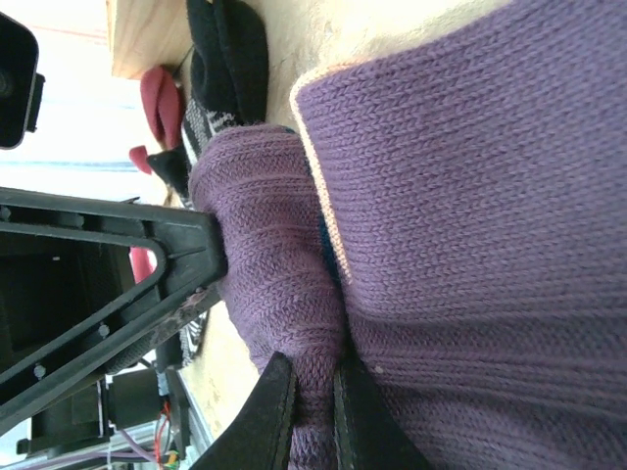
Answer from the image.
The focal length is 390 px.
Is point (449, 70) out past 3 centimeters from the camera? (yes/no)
yes

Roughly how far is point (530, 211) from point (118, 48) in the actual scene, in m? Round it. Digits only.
0.29

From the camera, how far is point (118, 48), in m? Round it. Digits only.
0.26

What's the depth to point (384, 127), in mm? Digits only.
71

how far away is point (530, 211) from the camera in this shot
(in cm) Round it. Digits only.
6

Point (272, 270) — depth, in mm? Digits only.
84

